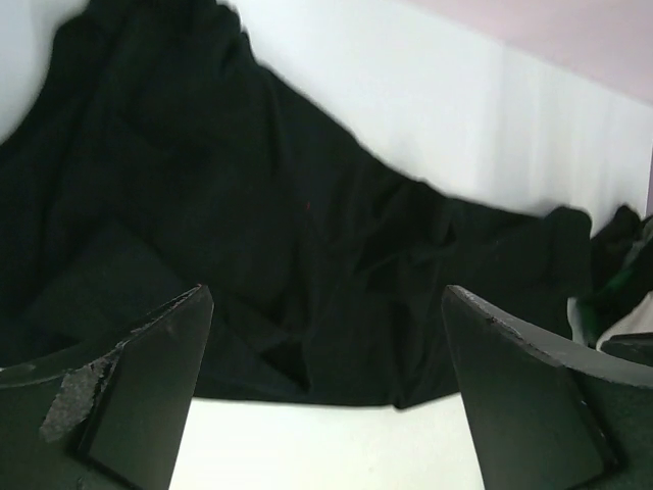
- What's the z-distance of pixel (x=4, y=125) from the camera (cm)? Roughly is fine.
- 22 cm
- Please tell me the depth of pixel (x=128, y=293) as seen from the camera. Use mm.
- 232 mm
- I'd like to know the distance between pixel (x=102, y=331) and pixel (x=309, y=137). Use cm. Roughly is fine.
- 18 cm
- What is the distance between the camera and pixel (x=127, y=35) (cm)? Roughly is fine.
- 23 cm
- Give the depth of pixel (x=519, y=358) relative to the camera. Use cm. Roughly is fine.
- 9 cm
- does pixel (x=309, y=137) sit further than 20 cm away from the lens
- yes
